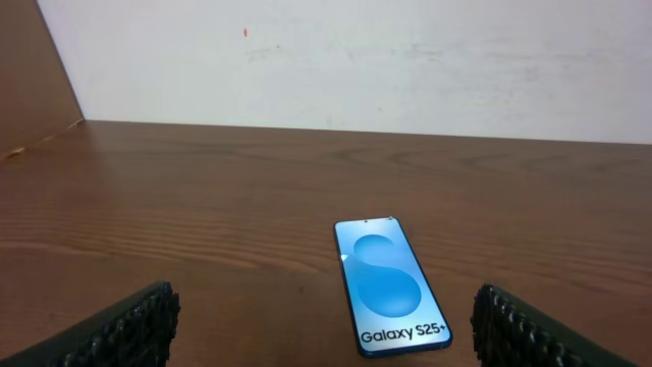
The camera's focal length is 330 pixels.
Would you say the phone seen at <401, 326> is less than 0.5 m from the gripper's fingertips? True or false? True.
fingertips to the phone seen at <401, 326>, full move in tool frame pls Right 0.059 m / down 0.144 m / forward 0.114 m.
